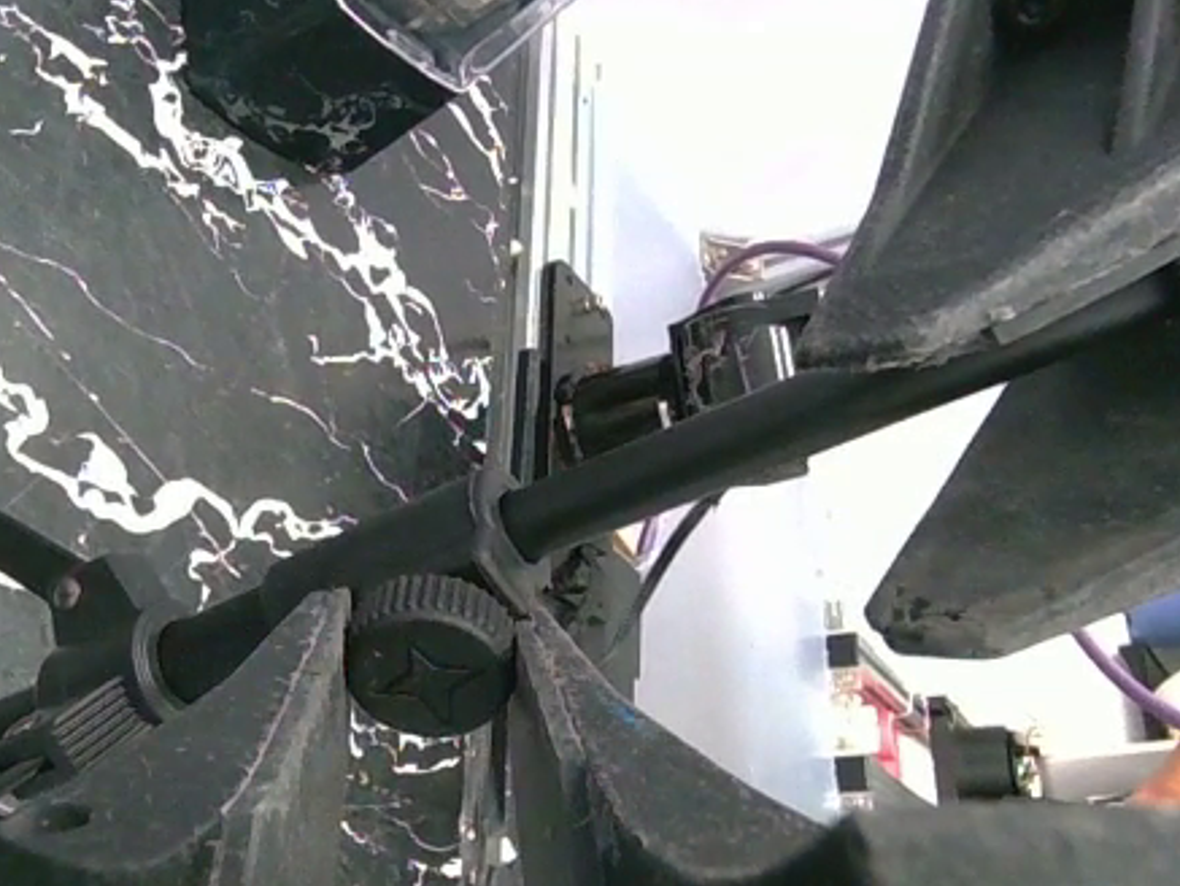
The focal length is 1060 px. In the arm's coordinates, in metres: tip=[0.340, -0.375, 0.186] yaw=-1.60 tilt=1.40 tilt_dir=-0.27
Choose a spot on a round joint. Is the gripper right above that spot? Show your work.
Round joint: pixel (427, 636)
Where the gripper would land: (149, 678)
Error right in the picture ≈ -0.017 m (measured in the arm's xy plane; from this camera angle, the point appears right of the landing spot)
Error up in the picture ≈ -0.007 m (measured in the arm's xy plane; from this camera angle, the point appears above the landing spot)
Picture right, in the arm's axes = (cos(yaw), sin(yaw)) = (cos(-1.60), sin(-1.60)) = (-0.029, -1.000)
Picture up, in the arm's axes = (-sin(yaw), cos(yaw)) = (1.000, -0.029)
Move = error right × picture right + error up × picture up = -0.017 × (-0.029, -1.000) + (-0.007) × (1.000, -0.029) = (-0.007, 0.017) m
New position = tip + move = (0.340, -0.375) + (-0.007, 0.017) = (0.333, -0.358) m
Length of the move = √((-0.007)² + 0.017²) = 0.018 m
Lined up (within 0.02 m)? 0.018 < 0.02, so yes
